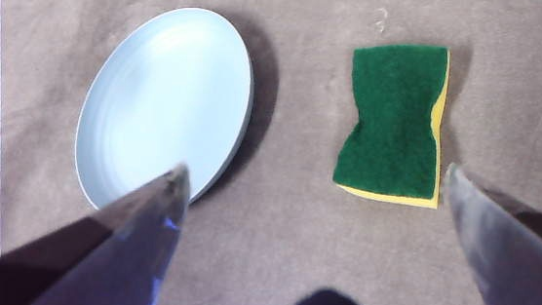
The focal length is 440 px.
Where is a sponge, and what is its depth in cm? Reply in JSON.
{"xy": [395, 124], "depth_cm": 27.9}
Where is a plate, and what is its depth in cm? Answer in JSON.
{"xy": [167, 106], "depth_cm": 41.7}
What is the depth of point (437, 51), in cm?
28.4
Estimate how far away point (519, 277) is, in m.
0.08
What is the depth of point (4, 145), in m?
0.52
